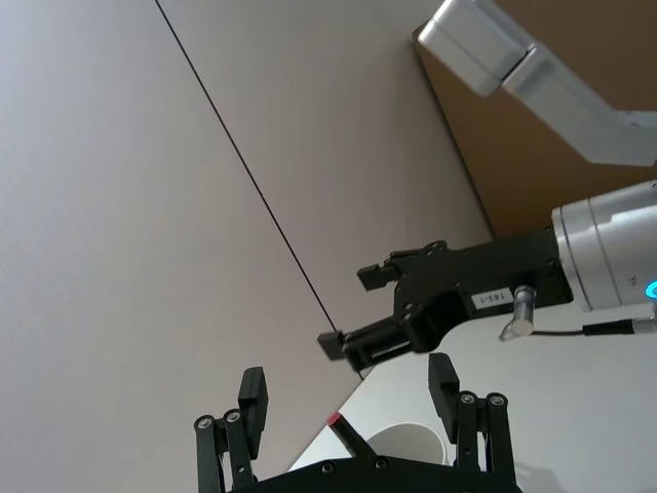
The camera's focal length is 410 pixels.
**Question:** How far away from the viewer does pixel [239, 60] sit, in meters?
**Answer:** 0.628 meters.

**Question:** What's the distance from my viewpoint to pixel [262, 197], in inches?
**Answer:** 24.1 inches.

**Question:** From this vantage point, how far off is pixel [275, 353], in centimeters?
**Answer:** 57.6 centimeters.

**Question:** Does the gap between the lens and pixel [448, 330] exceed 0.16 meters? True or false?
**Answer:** True.

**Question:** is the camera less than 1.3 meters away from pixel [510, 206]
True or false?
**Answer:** True.

